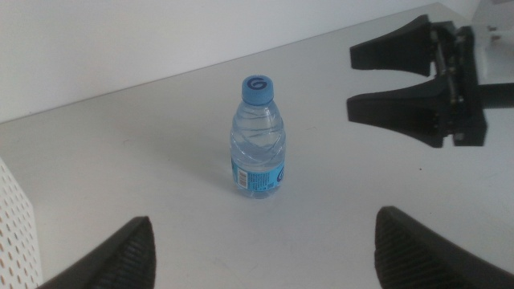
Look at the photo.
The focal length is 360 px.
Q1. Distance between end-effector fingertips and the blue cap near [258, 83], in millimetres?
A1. Around 257 mm

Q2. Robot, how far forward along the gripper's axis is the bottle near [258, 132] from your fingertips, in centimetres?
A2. Around 26.1 cm

